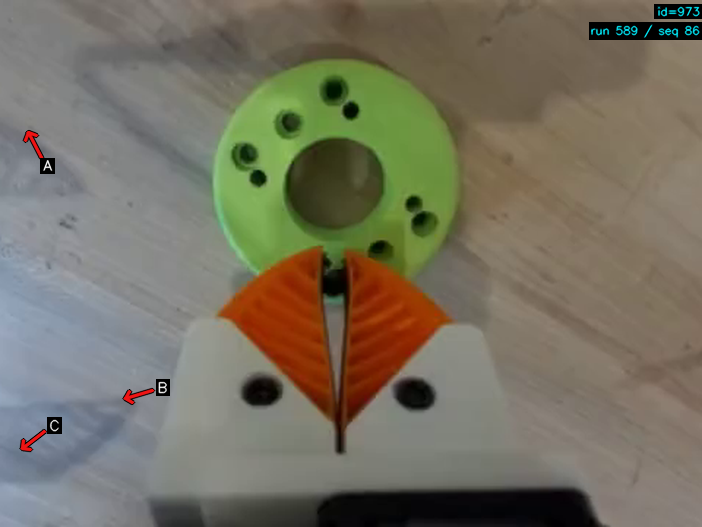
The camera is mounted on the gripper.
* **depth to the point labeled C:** 244 millimeters
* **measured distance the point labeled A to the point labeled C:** 148 millimeters
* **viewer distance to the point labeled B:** 239 millimeters
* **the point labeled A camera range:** 196 millimeters
